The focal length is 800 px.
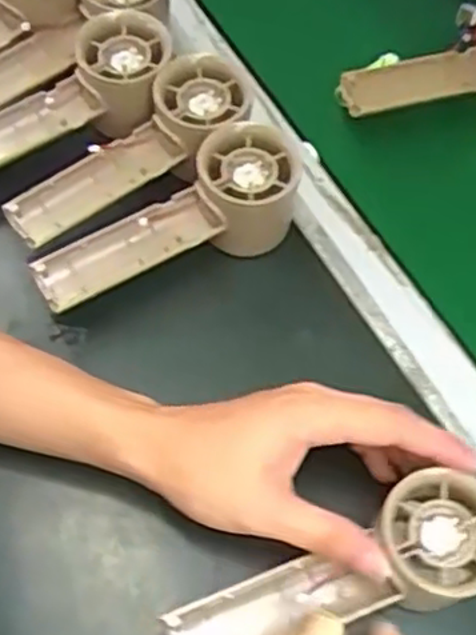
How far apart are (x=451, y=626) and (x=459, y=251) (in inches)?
11.58

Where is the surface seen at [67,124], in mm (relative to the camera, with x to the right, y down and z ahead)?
(-104, -116, 487)

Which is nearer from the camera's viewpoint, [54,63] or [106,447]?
[106,447]

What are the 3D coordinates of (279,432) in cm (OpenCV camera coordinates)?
(1.8, 5.2, 35.3)

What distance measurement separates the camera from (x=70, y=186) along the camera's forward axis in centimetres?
46.3

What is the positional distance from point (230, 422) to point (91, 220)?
0.158 m

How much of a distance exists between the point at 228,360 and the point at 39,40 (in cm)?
24.4

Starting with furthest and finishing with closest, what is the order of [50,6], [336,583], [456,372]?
[50,6]
[456,372]
[336,583]

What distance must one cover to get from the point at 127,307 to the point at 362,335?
136 mm

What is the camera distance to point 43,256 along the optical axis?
1.432 feet

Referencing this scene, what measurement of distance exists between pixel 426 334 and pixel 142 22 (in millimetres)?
254

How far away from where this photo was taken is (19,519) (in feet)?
1.275

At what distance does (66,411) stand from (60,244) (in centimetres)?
10.8

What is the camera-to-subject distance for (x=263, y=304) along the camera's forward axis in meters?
0.471

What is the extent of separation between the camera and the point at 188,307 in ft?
1.526

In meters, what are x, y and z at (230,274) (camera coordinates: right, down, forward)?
(-0.005, -0.025, 0.475)

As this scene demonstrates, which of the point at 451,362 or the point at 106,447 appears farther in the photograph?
the point at 451,362

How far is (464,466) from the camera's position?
359mm

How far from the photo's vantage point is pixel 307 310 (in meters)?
0.469

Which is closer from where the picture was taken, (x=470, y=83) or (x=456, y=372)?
(x=456, y=372)

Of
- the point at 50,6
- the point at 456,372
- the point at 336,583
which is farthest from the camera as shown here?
the point at 50,6

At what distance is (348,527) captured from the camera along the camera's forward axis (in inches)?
13.77

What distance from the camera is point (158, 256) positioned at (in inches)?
17.70
